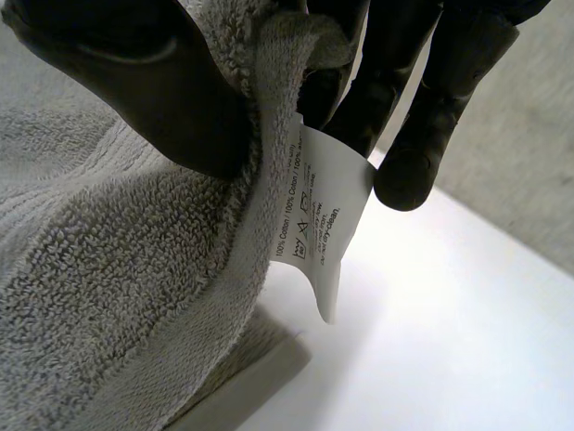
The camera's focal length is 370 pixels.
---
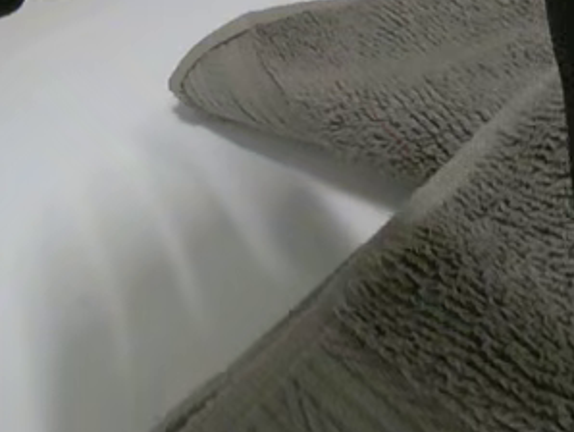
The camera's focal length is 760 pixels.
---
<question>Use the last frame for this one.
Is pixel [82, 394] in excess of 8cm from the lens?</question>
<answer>Yes</answer>
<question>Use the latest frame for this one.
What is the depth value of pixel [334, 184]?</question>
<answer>Approximately 23.1cm</answer>
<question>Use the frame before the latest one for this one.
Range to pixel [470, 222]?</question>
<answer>Approximately 52.1cm</answer>
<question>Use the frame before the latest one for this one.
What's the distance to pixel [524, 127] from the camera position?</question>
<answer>Approximately 49.9cm</answer>
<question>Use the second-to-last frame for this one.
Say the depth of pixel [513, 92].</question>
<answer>Approximately 49.3cm</answer>
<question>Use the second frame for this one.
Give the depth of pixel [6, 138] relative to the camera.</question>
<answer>Approximately 35.6cm</answer>
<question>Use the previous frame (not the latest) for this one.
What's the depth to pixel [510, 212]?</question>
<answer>Approximately 54.1cm</answer>
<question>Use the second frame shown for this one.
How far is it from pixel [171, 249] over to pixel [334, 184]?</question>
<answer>Approximately 5.4cm</answer>
